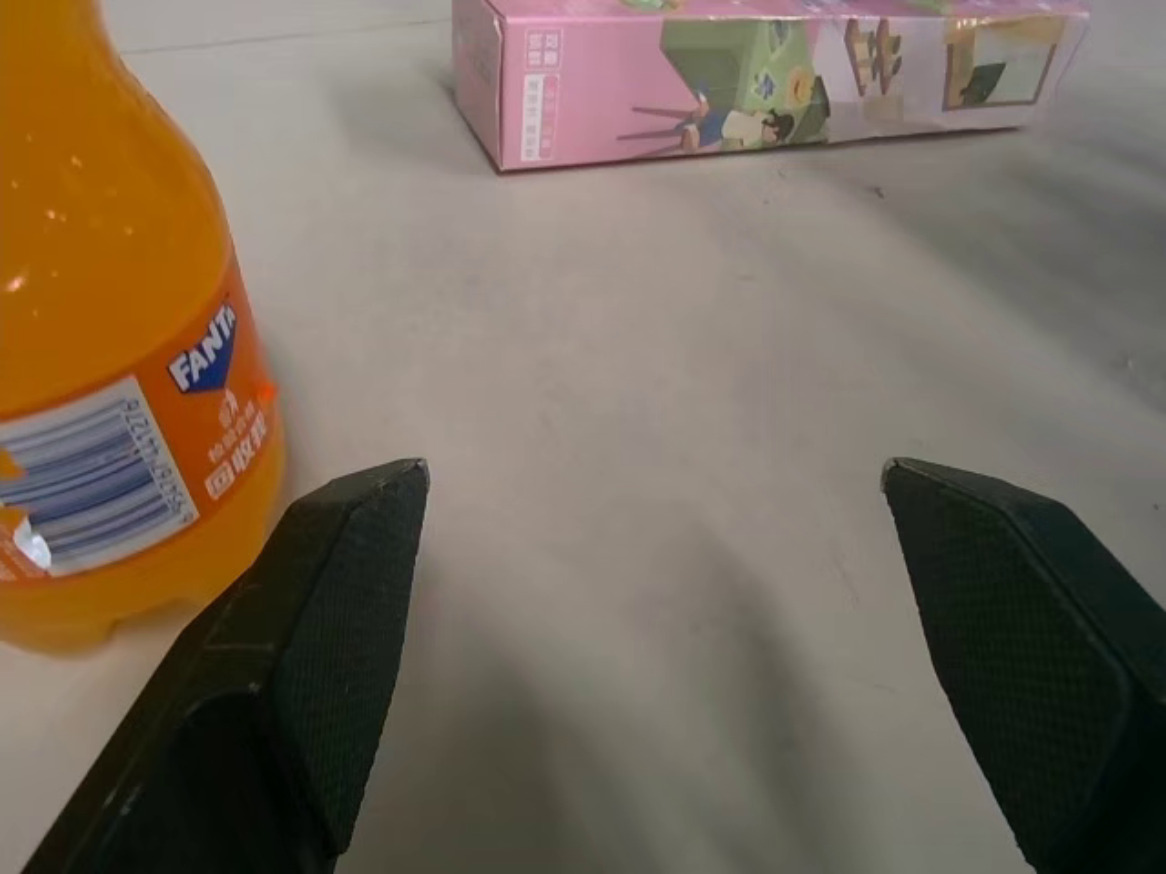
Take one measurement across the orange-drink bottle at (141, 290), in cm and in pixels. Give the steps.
Physical span ≈ 8.0 cm
Endpoints: (141, 88), (141, 610)
Span in the image = 610 − 88 = 522 px
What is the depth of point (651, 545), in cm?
15.0
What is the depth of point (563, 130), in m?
0.24
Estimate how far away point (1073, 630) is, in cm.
6.4
